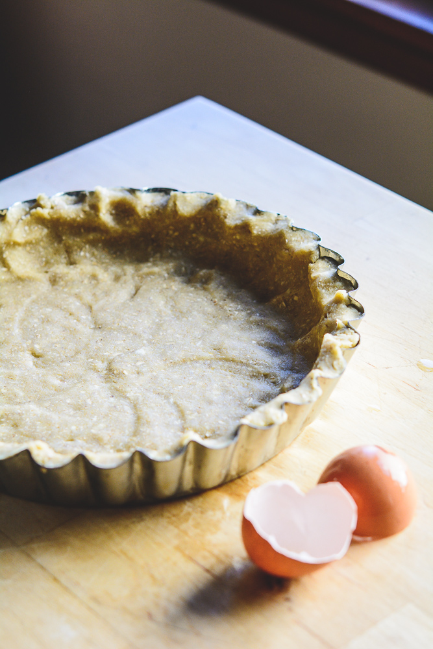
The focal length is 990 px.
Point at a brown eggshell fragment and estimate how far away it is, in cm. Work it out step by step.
Position in the image: (296, 527)
Edge pixels: (242, 535), (355, 518)
Size in the image = sqrt((355 - 242)^2 + (535 - 518)^2) = 114 px
Actual size ≈ 4.4 cm
Depth = focal length * actual size / size in the image = 990 * 4.4 / 114 = 38.2 cm
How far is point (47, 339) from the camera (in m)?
0.50
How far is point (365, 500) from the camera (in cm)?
39.6
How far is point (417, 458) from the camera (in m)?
0.45
